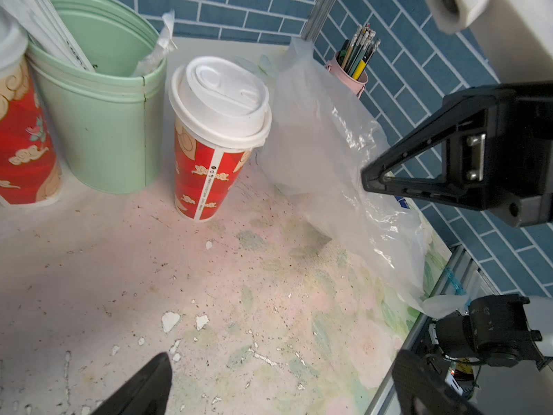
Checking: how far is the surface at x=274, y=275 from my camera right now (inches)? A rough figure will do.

13 inches.

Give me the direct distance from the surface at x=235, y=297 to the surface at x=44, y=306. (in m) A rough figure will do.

0.19 metres.

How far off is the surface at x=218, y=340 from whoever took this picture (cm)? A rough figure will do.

27 centimetres.

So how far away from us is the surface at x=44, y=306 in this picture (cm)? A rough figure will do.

23 centimetres.

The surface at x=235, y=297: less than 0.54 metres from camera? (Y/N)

Y.

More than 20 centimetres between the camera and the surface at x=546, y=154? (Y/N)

N.

